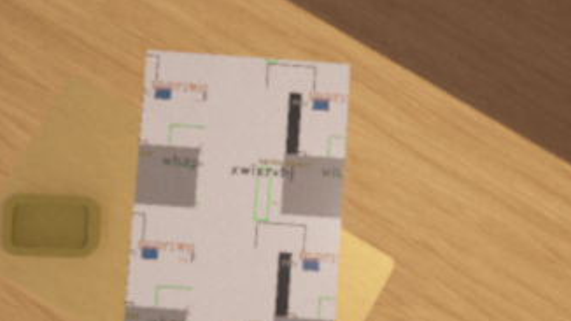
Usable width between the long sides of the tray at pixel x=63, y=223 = 4.3 cm
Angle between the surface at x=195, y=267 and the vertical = 90 degrees
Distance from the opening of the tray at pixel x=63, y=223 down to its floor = 0.8 cm
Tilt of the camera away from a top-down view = 5 degrees
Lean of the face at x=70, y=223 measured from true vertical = 90 degrees
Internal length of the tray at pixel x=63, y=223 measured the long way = 7.5 cm
